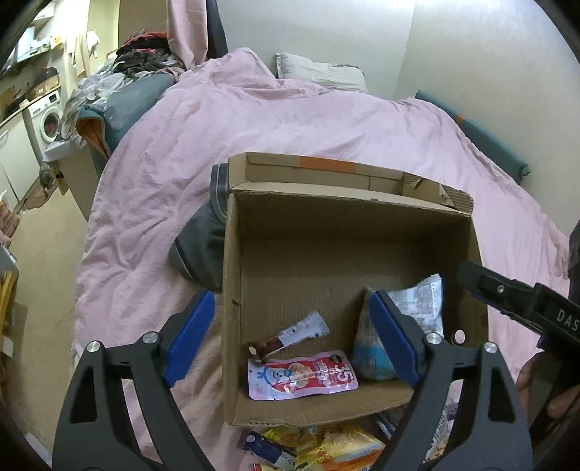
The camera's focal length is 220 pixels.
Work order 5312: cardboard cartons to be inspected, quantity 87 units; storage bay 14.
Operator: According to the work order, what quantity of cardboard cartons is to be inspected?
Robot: The work order specifies 87 units.
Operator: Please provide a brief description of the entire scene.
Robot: An open cardboard box containing a few items, including a red packet and a clear plastic package, stands on a bed covered with pink fabric. Black gripper jaws with blue parts extend toward the box, and several colourful packets lie in front of it. A pile of clothing and a washing machine are visible in the background on the left.
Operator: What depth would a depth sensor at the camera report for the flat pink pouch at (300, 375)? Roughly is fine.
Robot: Roughly 19 centimeters
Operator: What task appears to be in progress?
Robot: Packaged items appear to be being moved into or out of a cardboard box with a gripper.
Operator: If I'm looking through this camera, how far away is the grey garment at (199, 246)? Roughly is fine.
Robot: Roughly 27 centimeters
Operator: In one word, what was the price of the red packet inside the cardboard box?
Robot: Unknown
